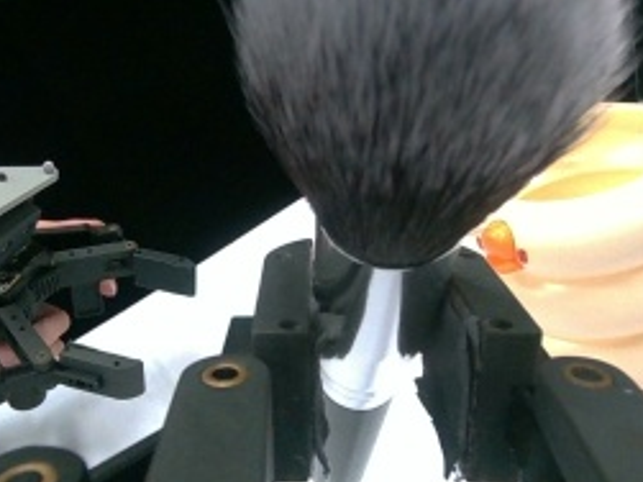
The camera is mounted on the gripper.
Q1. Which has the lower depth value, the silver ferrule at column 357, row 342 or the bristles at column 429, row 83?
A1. The bristles.

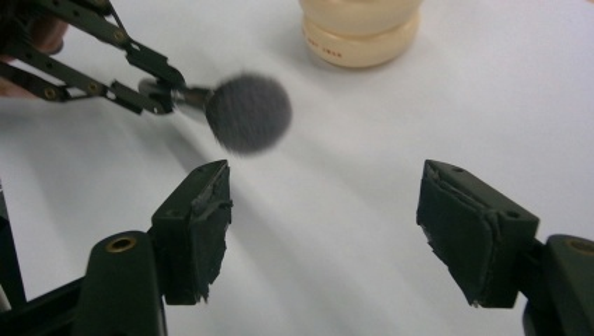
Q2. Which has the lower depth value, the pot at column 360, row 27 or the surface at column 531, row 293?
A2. The surface at column 531, row 293.

